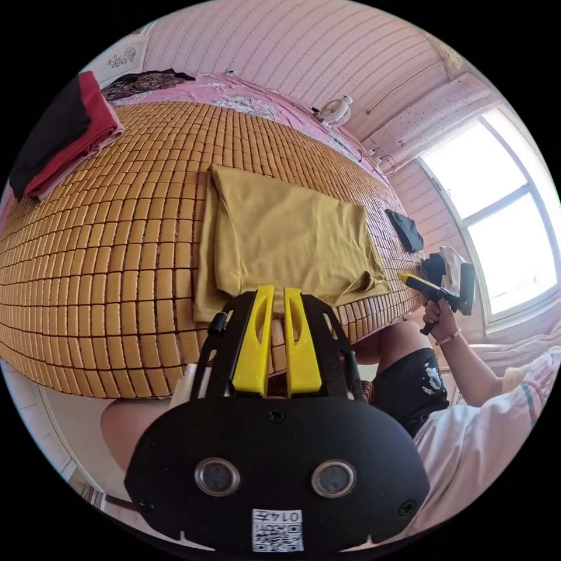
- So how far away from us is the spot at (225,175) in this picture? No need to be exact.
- 255 mm
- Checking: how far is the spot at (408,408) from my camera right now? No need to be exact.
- 219 mm
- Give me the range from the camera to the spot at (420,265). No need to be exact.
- 641 mm
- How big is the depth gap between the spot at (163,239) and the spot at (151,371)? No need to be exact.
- 44 mm
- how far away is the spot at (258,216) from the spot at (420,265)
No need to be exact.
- 814 mm
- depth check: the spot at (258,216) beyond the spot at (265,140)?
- no
